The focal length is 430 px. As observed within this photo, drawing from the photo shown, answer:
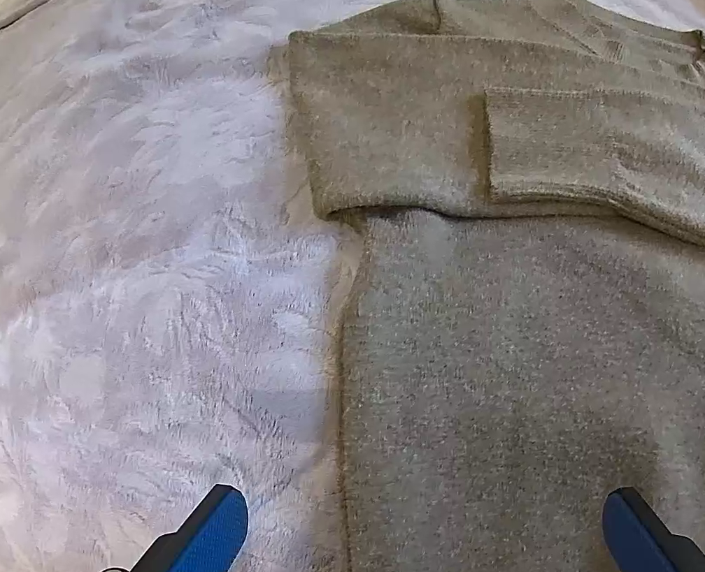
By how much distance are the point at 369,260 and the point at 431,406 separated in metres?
0.075

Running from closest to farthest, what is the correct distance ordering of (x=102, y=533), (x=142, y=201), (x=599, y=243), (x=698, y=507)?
(x=698, y=507) → (x=102, y=533) → (x=599, y=243) → (x=142, y=201)

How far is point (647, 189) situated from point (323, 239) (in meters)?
0.186

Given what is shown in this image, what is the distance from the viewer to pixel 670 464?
0.149 metres

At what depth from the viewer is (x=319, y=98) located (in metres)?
0.248

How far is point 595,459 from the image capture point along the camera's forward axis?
0.158m

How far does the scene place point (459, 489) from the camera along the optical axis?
16.2 cm

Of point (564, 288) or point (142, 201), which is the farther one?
point (142, 201)

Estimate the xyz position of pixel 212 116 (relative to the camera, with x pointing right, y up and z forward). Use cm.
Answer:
(-9.3, 11.1, 25.6)

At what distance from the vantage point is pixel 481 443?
0.553ft

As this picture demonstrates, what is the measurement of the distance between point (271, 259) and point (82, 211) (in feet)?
0.478

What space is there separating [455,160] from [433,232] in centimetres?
4.6

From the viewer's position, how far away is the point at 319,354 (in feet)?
0.639

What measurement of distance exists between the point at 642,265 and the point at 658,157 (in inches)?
3.23

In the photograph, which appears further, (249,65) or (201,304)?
(249,65)

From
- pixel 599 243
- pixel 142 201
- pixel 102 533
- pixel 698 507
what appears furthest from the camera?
pixel 142 201

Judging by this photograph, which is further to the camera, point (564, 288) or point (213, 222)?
point (213, 222)

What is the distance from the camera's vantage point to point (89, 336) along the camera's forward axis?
0.691 feet

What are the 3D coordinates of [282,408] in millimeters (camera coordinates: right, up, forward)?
(-32, -53, 186)

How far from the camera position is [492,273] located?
200mm

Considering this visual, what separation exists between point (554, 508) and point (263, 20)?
1.205 ft

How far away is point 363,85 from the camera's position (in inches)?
9.78

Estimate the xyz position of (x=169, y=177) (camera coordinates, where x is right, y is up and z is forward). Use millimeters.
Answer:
(-112, 69, 242)
